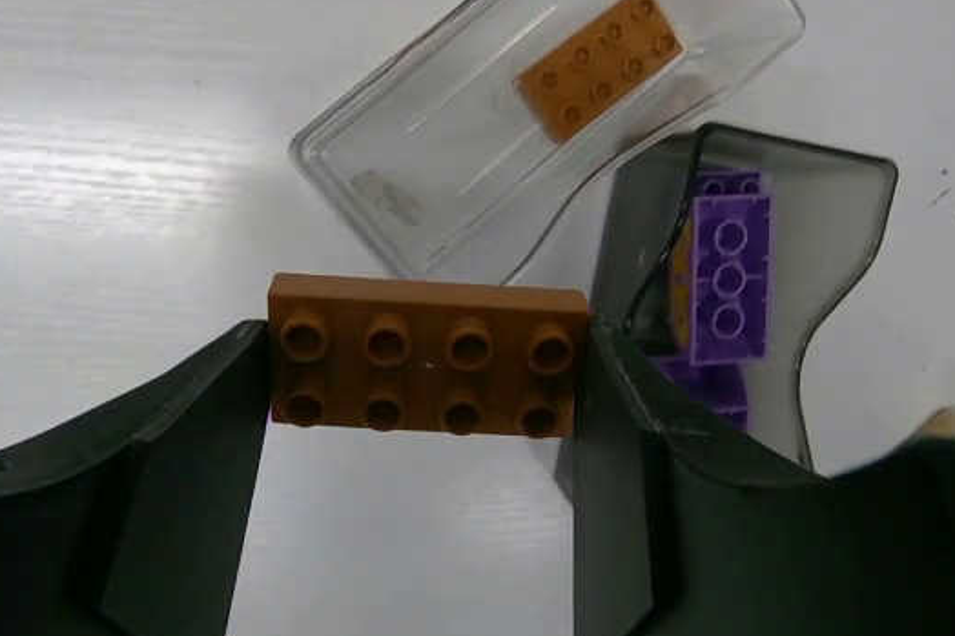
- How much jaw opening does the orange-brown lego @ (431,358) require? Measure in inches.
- 1.2 in
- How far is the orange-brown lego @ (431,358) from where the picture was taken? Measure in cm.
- 13.9 cm
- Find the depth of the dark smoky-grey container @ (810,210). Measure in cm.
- 26.2 cm
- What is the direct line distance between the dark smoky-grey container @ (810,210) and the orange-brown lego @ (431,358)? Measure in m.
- 0.191 m
